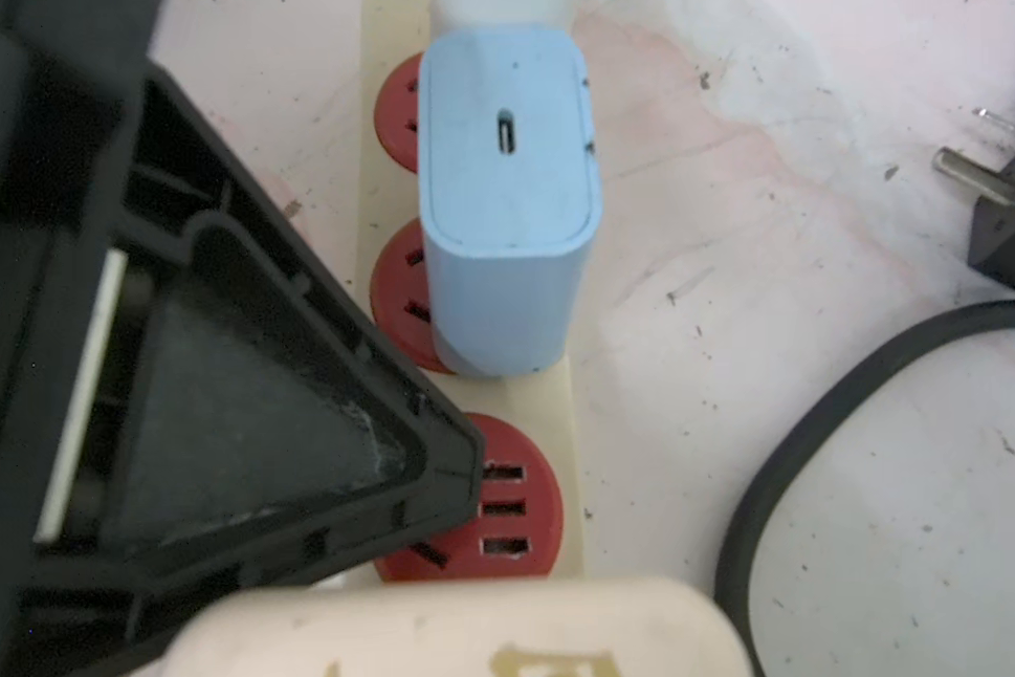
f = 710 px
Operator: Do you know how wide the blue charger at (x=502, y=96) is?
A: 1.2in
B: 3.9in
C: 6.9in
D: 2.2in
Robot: A
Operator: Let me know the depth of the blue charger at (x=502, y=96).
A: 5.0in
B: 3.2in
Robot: A
